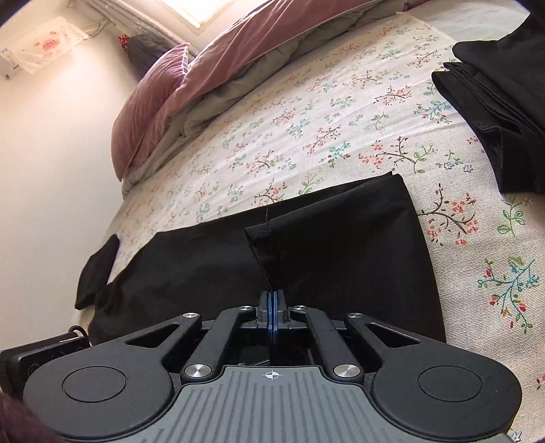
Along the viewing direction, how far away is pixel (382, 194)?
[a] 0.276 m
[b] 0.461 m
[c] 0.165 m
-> c
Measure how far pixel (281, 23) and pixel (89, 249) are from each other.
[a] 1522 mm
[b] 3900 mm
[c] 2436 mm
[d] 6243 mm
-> a
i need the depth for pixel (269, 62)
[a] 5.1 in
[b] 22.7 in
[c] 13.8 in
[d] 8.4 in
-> b
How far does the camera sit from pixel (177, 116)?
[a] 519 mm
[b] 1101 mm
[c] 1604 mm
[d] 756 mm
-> d
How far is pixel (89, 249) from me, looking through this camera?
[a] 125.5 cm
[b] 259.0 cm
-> a
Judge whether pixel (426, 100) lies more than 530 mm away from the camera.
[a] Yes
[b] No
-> b
